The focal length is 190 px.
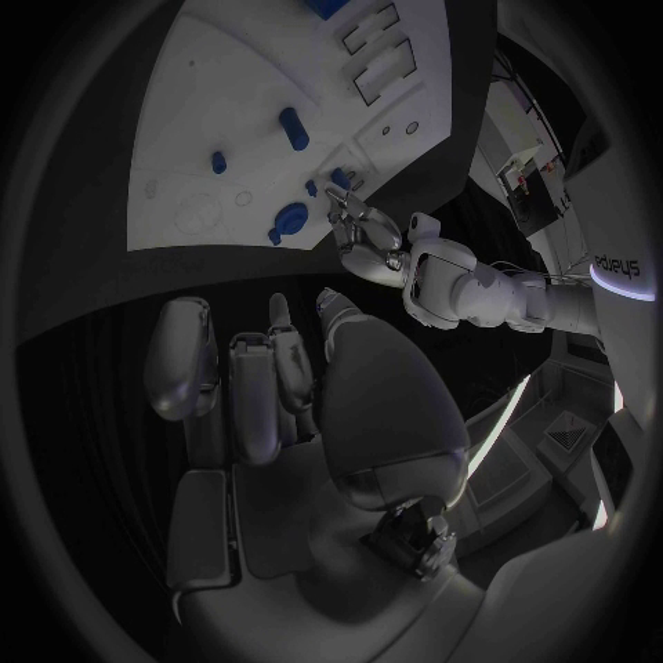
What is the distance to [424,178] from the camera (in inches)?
14.08

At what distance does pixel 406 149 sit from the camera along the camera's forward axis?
9.45 inches

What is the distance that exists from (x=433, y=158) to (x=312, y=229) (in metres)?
0.30

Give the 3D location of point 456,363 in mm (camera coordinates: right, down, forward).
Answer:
(759, 152, 926)

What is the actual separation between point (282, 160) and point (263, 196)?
6.6 cm

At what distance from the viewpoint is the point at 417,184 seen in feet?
1.22

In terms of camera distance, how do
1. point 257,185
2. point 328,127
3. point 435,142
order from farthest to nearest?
point 435,142 → point 257,185 → point 328,127

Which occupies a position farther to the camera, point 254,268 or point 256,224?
point 254,268

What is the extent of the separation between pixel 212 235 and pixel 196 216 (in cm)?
4.7

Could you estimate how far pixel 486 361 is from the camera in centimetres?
90.2

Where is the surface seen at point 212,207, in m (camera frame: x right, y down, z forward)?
(-0.146, -0.126, 0.188)

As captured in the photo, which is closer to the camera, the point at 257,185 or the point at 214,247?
the point at 257,185

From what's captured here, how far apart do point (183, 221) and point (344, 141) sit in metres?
0.23

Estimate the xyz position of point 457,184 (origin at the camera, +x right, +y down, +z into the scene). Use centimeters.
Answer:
(42.4, -38.3, 43.8)

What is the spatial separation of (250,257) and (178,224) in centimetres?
18.1

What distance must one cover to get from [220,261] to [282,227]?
0.426 ft

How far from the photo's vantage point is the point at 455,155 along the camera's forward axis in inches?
11.51

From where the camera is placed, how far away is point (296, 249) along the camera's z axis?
1.397ft

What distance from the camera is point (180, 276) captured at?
26.6 cm

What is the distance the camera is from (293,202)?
26.9cm

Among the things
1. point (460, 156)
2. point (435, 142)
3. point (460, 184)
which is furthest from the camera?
point (460, 184)

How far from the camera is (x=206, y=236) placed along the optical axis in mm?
226

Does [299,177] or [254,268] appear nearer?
[299,177]
